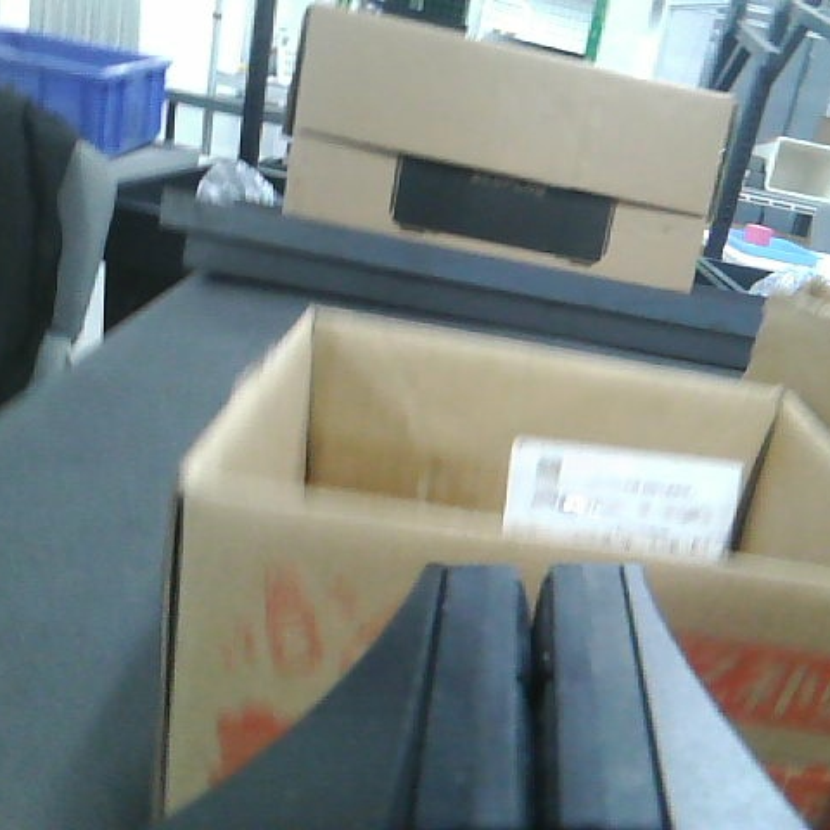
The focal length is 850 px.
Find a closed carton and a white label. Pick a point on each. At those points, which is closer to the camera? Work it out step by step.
Closed carton: pixel (500, 156), depth ≈ 94.1 cm
White label: pixel (623, 500), depth ≈ 34.4 cm
Compare the depths: 34.4 < 94.1
Closer: white label
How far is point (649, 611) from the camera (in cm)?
9.4
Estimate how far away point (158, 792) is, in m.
0.257
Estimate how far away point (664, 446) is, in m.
0.366
